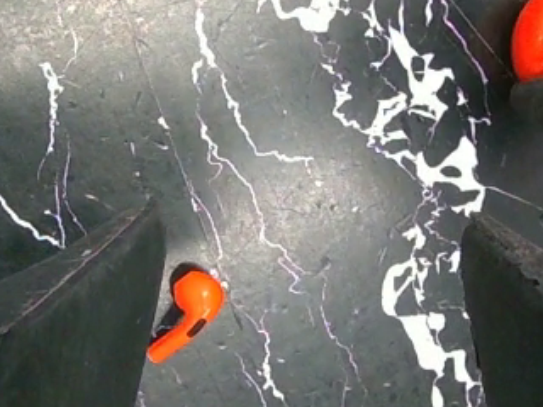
> At what distance from the camera does the surface at column 481, row 195 appear (cm)? A rough figure will do.
26 centimetres
> Of the two, the surface at column 335, row 192 and the surface at column 67, row 128, which one is farther back?
the surface at column 335, row 192
> From the camera's point of view, is the surface at column 41, row 90 more than 40 centimetres away?
no
> Could you estimate how far the surface at column 148, row 29 is from the camera (cm)? A rough figure will do.
21 centimetres
